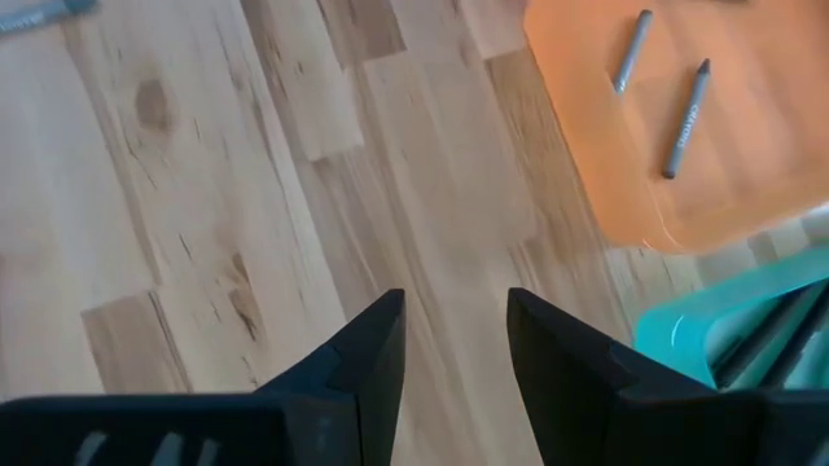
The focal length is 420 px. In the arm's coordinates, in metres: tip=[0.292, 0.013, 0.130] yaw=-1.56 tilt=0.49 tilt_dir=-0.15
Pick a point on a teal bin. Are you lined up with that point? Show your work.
Teal bin: pixel (692, 328)
Spot straight below the gripper: (420, 295)
Error right in the image ≈ 0.133 m
Error up in the image ≈ -0.016 m
Image right, in the arm's axes = (cos(yaw), sin(yaw)) = (cos(-1.56), sin(-1.56)) = (0.011, -1.000)
Image up, in the arm's axes = (-sin(yaw), cos(yaw)) = (1.000, 0.011)
Move = error right × image right + error up × image up = 0.133 × (0.011, -1.000) + (-0.016) × (1.000, 0.011) = (-0.015, -0.133) m
New position = tip + move = (0.292, 0.013) + (-0.015, -0.133) = (0.277, -0.120) m
Distance to move = √((-0.015)² + (-0.133)²) = 0.134 m
Lined up (within 0.02 m)? 0.134 ≥ 0.02, so no
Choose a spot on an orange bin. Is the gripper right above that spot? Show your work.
Orange bin: pixel (753, 180)
Spot straight below the gripper: (420, 295)
Error right in the image ≈ 0.230 m
Error up in the image ≈ 0.078 m
Image right, in the arm's axes = (cos(yaw), sin(yaw)) = (cos(-1.56), sin(-1.56)) = (0.011, -1.000)
Image up, in the arm's axes = (-sin(yaw), cos(yaw)) = (1.000, 0.011)
Move = error right × image right + error up × image up = 0.230 × (0.011, -1.000) + 0.078 × (1.000, 0.011) = (0.081, -0.229) m
New position = tip + move = (0.292, 0.013) + (0.081, -0.229) = (0.373, -0.216) m
Distance to move = √(0.081² + (-0.229)²) = 0.243 m
Lined up (within 0.02 m)? 0.243 ≥ 0.02, so no
